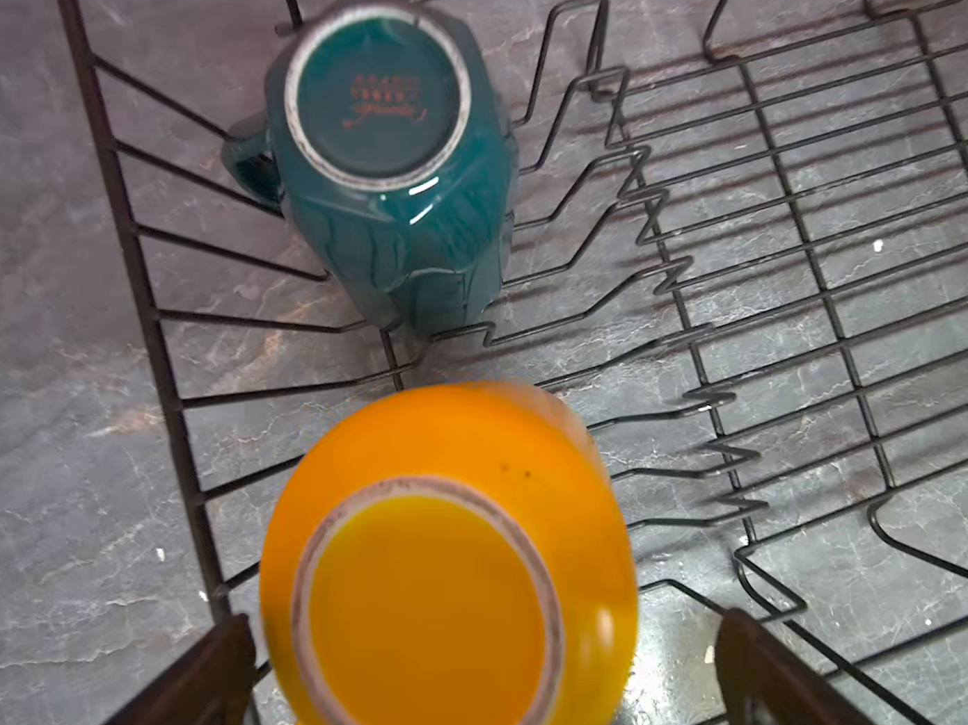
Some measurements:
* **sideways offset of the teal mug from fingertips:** left by 23 mm
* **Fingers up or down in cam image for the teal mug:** up
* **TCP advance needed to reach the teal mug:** 65 mm
